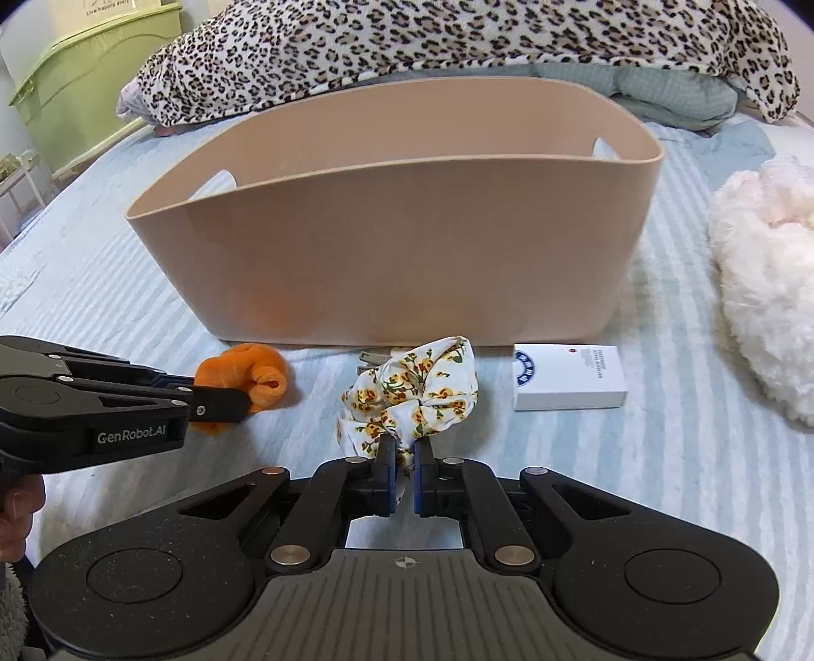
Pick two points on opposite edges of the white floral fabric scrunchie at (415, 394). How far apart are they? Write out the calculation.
True size: about 6.0 cm
Edge pixels: (351, 445), (470, 343)
Size in the image = sqrt((470 - 351)^2 + (445 - 343)^2) = 157 px
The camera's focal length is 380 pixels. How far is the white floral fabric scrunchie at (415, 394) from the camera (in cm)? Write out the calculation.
Distance from the camera = focal length * true size / size in the image = 380 * 6.0 / 157 = 14.5 cm
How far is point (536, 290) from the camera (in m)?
0.169
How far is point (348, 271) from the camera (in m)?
0.172
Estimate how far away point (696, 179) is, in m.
0.333
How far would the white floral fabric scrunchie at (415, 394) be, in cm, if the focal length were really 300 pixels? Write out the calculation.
Distance from the camera = focal length * true size / size in the image = 300 * 6.0 / 157 = 11.5 cm
